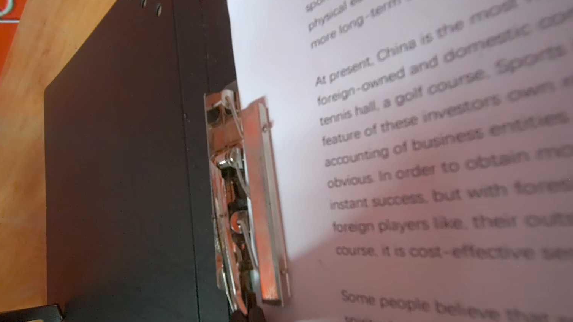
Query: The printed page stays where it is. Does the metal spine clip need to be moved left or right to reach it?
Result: Right
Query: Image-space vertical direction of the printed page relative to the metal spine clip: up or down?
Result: Up
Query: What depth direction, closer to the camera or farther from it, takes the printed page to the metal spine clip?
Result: Farther
